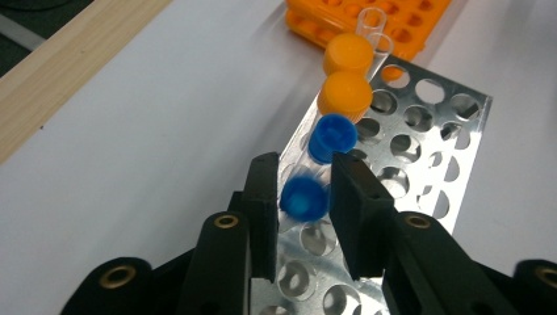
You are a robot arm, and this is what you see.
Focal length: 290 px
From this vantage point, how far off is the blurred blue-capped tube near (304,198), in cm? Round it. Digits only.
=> 9
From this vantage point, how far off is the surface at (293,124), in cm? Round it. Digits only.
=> 25
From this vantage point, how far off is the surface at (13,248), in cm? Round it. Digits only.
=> 21
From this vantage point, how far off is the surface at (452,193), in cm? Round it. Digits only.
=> 16
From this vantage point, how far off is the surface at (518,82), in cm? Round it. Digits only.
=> 28
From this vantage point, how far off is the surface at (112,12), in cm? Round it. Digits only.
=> 33
